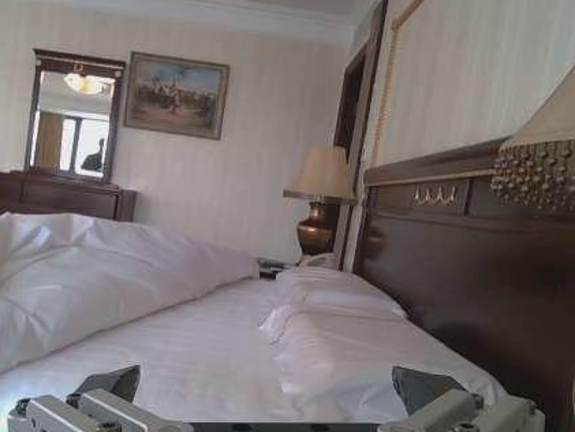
1. Pick the farther one: pixel 124,267 or pixel 170,305.
Pixel 170,305
2. If I'm looking through this camera, how far away is pixel 372,252? No need to be exact. Spell it out.
Two hundred fifty-one centimetres
3. Next: pixel 85,264 or pixel 155,69, which is closer to the camera?
Pixel 85,264
4. Find the depth of pixel 15,238. No need to be exact. Spell it out.
One hundred twenty centimetres
5. Please report the distance between the lens and pixel 118,48. No need to be exact. Spell it out.
Four hundred thirty-two centimetres
6. How far apart are pixel 124,267 and pixel 155,69 in real space, point to point? No need to be exact. Spell it out.
Three hundred twenty-four centimetres
